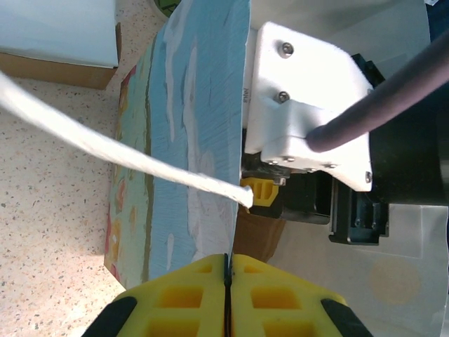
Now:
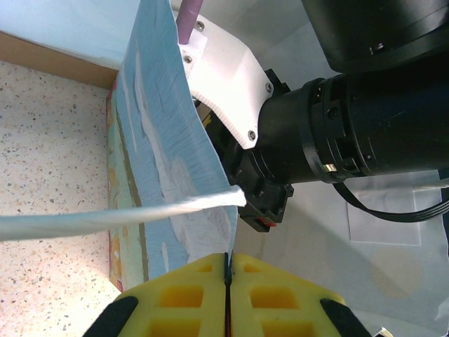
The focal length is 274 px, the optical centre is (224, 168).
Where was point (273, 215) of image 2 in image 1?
moved
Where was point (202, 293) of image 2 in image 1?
on the gripper
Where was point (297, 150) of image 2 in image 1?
moved
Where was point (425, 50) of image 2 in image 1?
moved
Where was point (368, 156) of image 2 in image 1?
moved
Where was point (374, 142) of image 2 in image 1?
moved
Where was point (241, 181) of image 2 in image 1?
moved
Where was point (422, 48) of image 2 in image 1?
moved
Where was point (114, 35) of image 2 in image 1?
[41, 22]
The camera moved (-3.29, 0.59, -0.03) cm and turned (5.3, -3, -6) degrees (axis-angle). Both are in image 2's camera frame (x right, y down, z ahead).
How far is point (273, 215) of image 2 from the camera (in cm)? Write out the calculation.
Same point in image 1: it moved, so can't triangulate
Estimated depth ≈ 17.1 cm
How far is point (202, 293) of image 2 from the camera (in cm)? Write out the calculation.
Same point in image 1: it moves with the camera, so can't triangulate
Estimated depth ≈ 6.8 cm
